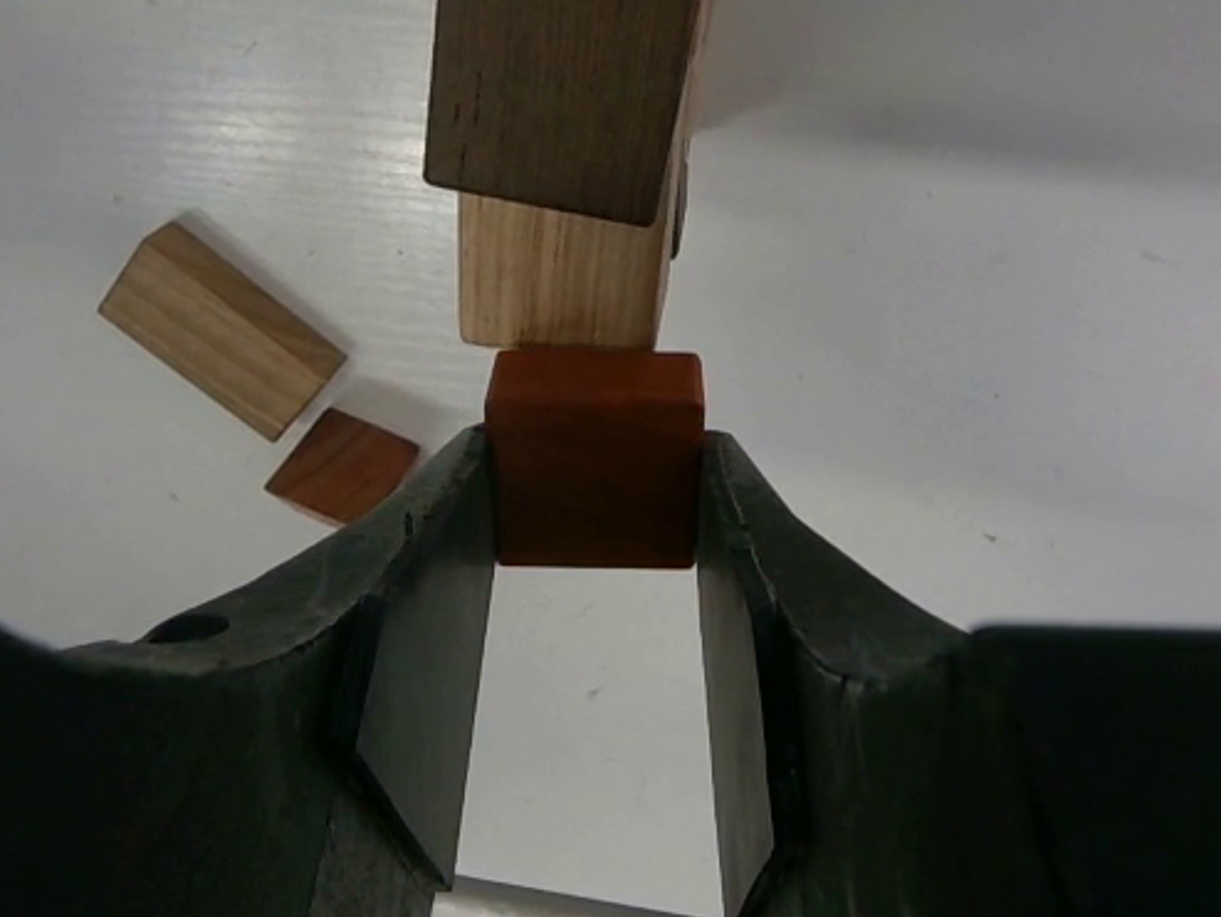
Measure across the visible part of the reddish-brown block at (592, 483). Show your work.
True size: about 3.2 cm
Opposite edges: (591, 568), (596, 350)
Apparent size = sqrt((596 - 591)^2 + (568 - 350)^2) = 218 px
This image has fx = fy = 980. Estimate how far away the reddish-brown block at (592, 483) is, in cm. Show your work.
Distance from the camera = focal length * true size / apparent size = 980 * 3.2 / 218 = 14.4 cm
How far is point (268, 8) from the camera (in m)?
0.234
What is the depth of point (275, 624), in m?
0.077
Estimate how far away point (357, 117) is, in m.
0.243
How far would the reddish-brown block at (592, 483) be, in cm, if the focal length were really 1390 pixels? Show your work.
Distance from the camera = focal length * true size / apparent size = 1390 * 3.2 / 218 = 20.4 cm
